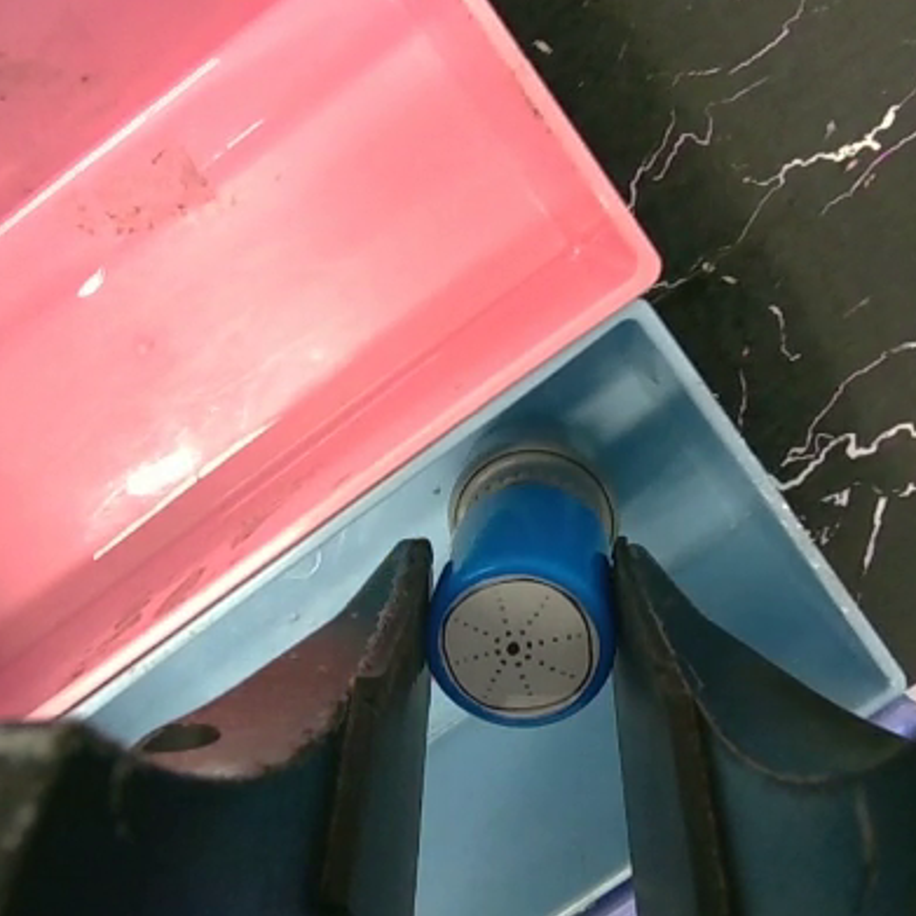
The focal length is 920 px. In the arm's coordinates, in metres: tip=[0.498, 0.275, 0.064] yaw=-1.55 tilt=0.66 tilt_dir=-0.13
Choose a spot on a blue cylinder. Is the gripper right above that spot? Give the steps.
Blue cylinder: at (521, 607)
Spot straight below the gripper: (523, 562)
Gap right in the picture ≈ -0.002 m
Gap up in the picture ≈ 0.003 m
Picture right, in the arm's axes = (cos(yaw), sin(yaw)) = (cos(-1.55), sin(-1.55)) = (0.021, -1.000)
Picture up, in the arm's axes = (-sin(yaw), cos(yaw)) = (1.000, 0.021)
Move = gap right · picture right + gap up · picture up = -0.002 · (0.021, -1.000) + 0.003 · (1.000, 0.021) = (0.003, 0.002) m
New position = tip + move = (0.498, 0.275) + (0.003, 0.002) = (0.501, 0.277) m
Length of the move = √(0.003² + 0.002²) = 0.004 m
Lined up (within 0.02 m)? 0.004 < 0.02, so yes
